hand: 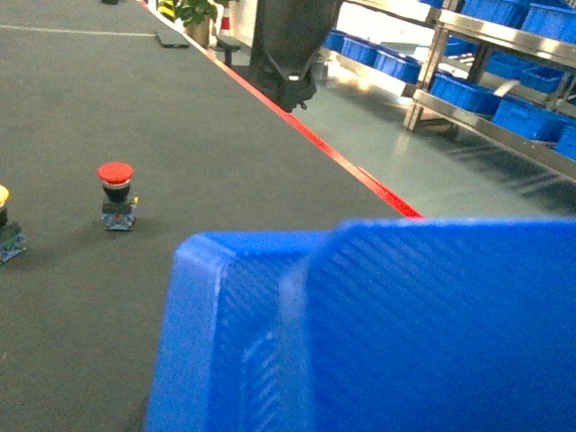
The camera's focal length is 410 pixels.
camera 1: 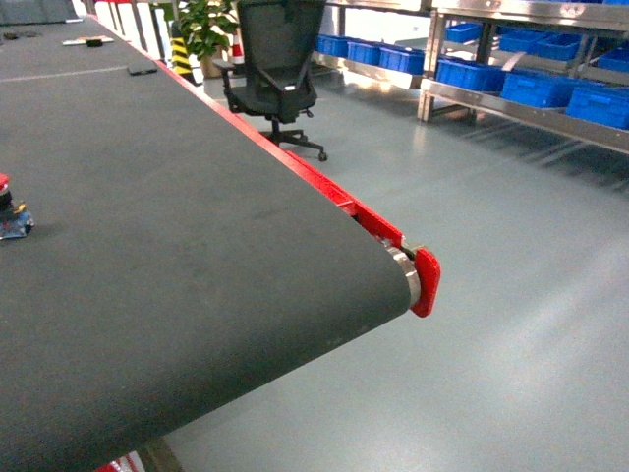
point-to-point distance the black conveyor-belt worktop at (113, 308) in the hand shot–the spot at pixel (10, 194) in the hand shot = 26 centimetres
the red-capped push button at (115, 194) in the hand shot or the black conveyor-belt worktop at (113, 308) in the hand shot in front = the black conveyor-belt worktop
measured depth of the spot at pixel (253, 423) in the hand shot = 10 centimetres
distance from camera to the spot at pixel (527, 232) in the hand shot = 10 centimetres
